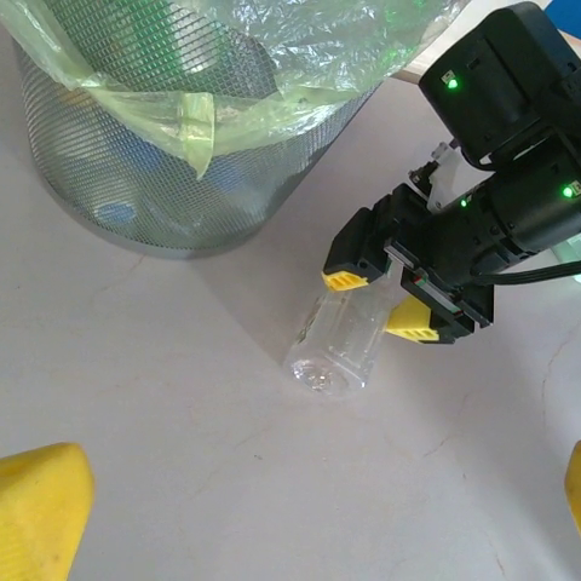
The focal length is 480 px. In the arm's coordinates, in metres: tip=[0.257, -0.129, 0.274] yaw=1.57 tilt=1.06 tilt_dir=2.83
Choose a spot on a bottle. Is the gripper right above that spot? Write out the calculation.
Bottle: at (332, 357)
Going straight down, the gripper lands at: (134, 536)
Gap right in the picture ~ 0.118 m
Gap up in the picture ~ 0.124 m
Picture right, in the arm's axes = (cos(yaw), sin(yaw)) = (cos(1.57), sin(1.57)) = (0.001, 1.000)
Picture up, in the arm's axes = (-sin(yaw), cos(yaw)) = (-1.000, 0.001)
Move = gap right * picture right + gap up * picture up = 0.118 * (0.001, 1.000) + 0.124 * (-1.000, 0.001) = (-0.124, 0.118) m
New position = tip + move = (0.257, -0.129) + (-0.124, 0.118) = (0.133, -0.011) m
Distance to move = sqrt((-0.124)**2 + 0.118**2) = 0.171 m
Lined up (within 0.02 m)? 0.171 >= 0.02, so no
